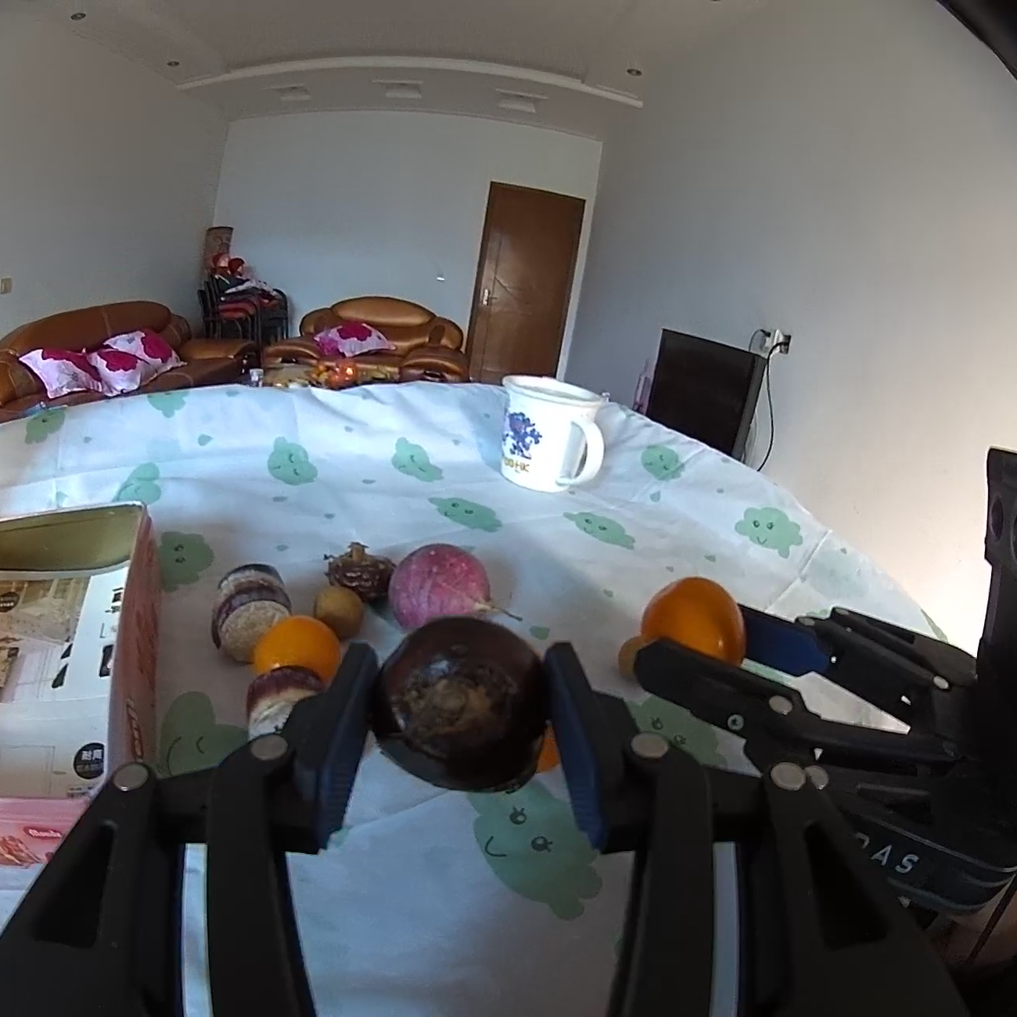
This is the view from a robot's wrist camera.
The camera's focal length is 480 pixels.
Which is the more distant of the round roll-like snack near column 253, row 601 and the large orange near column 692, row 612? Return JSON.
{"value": "round roll-like snack"}

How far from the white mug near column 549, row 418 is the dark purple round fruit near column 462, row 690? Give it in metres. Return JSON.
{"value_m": 0.357}

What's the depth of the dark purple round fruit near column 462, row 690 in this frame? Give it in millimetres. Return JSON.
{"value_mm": 102}

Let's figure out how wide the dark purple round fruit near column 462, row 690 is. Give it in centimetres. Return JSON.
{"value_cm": 4.0}

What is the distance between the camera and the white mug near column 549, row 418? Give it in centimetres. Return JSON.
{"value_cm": 42.0}

